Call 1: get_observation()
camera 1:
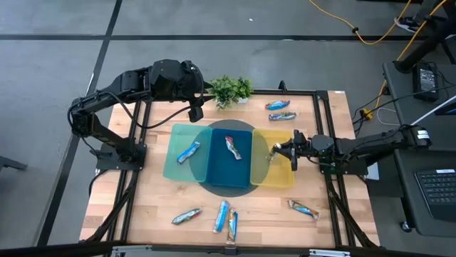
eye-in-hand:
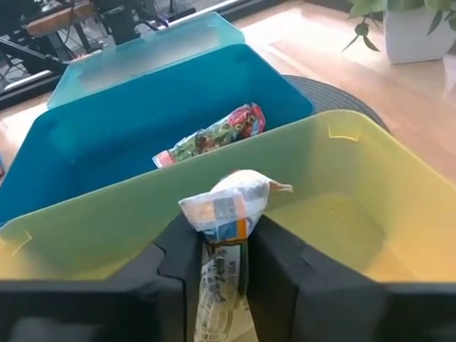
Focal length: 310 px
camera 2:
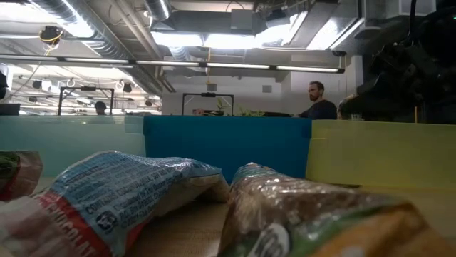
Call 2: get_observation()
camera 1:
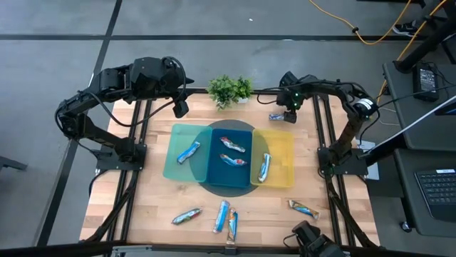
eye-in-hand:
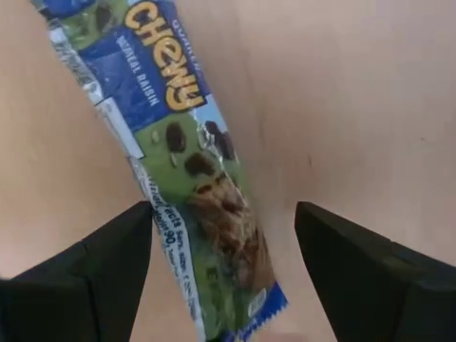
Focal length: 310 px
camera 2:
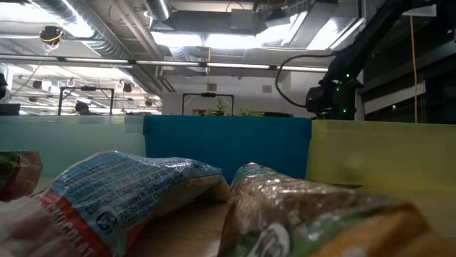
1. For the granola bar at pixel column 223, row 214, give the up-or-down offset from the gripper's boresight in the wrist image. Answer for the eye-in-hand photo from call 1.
Moving 1.8 centimeters up aligns it.
